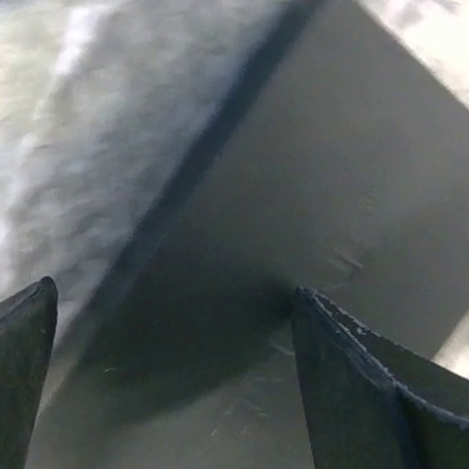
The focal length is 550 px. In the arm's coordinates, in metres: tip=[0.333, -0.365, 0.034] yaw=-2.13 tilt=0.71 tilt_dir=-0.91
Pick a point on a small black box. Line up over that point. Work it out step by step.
Small black box: pixel (337, 201)
Spot straight below the gripper: (173, 296)
Error right in the image: about 0.044 m
Error up in the image: about 0.026 m
Image right, in the arm's axes = (cos(yaw), sin(yaw)) = (cos(-2.13), sin(-2.13)) = (-0.531, -0.848)
Image up, in the arm's axes = (-sin(yaw), cos(yaw)) = (0.848, -0.531)
Move = error right * image right + error up * image up = 0.044 * (-0.531, -0.848) + 0.026 * (0.848, -0.531) = (-0.001, -0.051) m
Goal = tip + move = (0.333, -0.365) + (-0.001, -0.051) = (0.332, -0.416) m
Distance to move = sqrt((-0.001)^2 + (-0.051)^2) = 0.051 m
Lined up already (within 0.02 m)? 0.051 >= 0.02, so no
